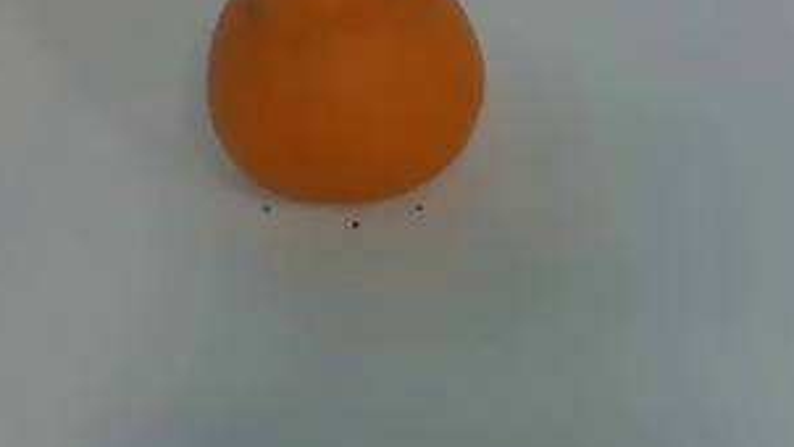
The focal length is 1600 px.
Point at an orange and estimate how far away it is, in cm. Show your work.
Pixel: (345, 69)
Edge pixels: (221, 15), (467, 138)
Apparent span = √((467 − 221)² + (138 − 15)²) = 275 px
Actual span ≈ 8.2 cm
Depth = focal length × actual span / apparent span = 1600 × 8.2 / 275 = 47.7 cm
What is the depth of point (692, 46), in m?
0.545
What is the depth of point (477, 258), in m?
0.481
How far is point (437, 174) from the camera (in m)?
0.487
